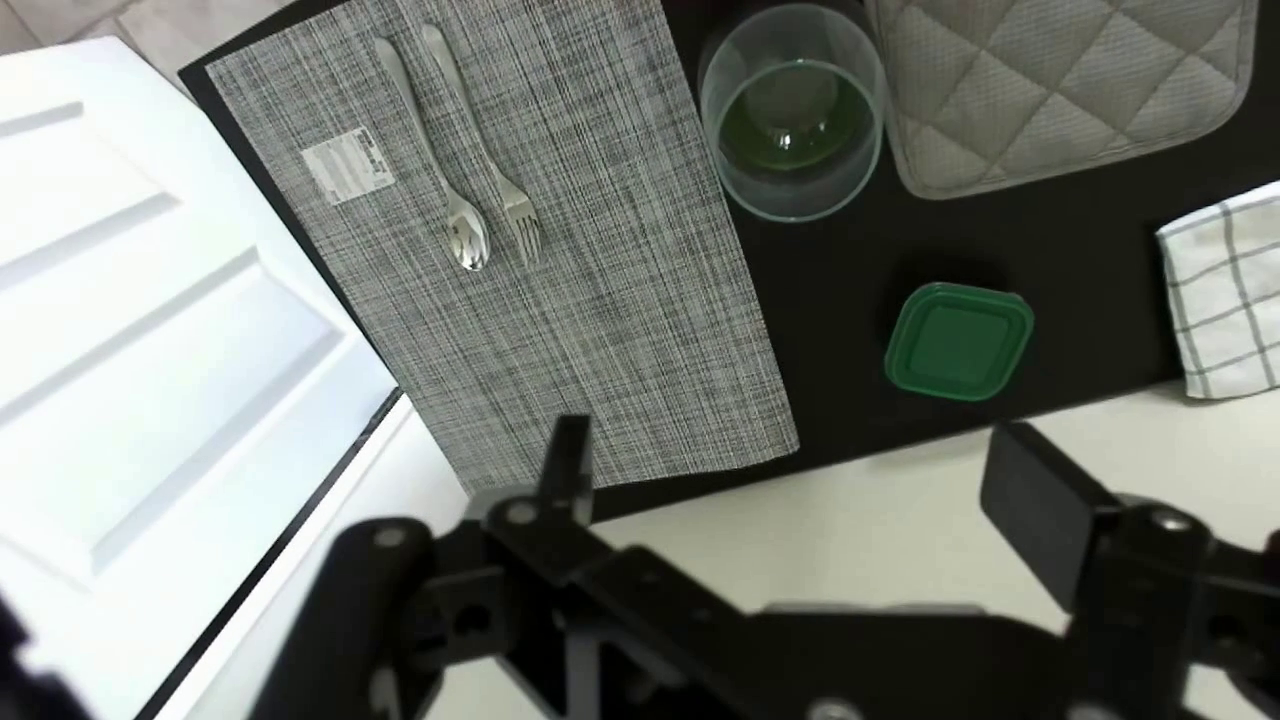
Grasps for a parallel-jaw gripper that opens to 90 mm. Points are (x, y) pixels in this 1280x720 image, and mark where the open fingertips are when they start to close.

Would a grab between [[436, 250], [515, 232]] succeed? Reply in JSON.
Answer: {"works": true}

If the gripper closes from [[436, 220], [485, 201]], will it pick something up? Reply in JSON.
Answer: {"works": false, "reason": "slips"}

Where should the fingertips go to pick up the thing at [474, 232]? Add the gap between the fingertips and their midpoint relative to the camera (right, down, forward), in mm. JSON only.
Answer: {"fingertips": [[438, 240], [504, 236]], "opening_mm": 55, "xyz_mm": [-135, -96, 572]}

